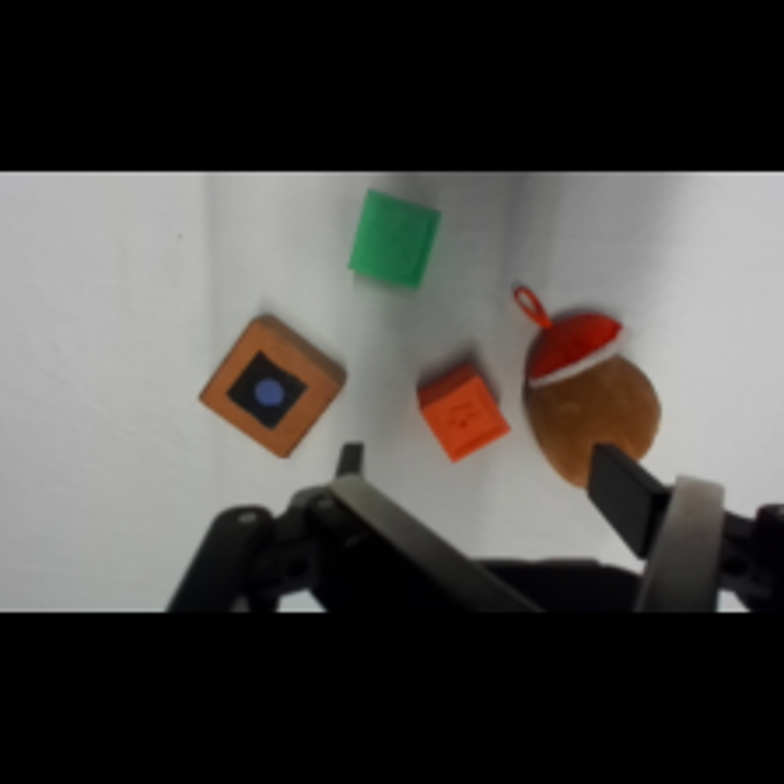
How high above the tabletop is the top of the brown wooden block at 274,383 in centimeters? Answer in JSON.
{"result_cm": 3.8}
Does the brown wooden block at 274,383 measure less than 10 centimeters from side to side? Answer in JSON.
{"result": true}
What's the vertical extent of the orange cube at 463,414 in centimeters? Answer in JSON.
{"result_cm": 4.9}
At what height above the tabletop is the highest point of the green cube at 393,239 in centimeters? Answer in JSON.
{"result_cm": 5.1}
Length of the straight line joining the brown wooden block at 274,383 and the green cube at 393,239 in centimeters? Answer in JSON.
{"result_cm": 15.0}
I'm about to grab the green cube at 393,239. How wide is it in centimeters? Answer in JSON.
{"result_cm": 5.4}
